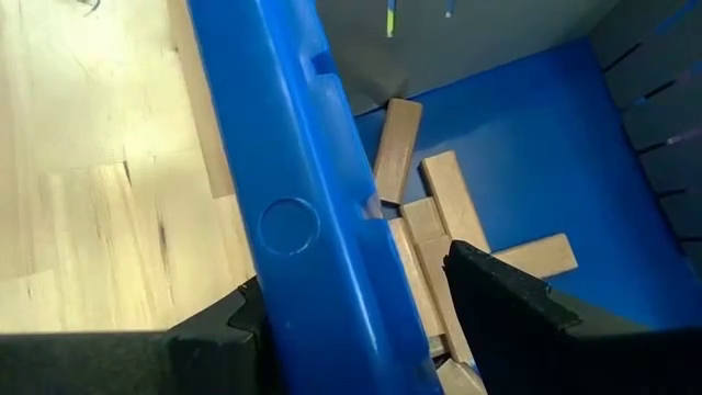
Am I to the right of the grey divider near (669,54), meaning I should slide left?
nope
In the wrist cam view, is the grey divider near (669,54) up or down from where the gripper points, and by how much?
up 6.2 cm
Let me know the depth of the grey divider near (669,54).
22.1 cm
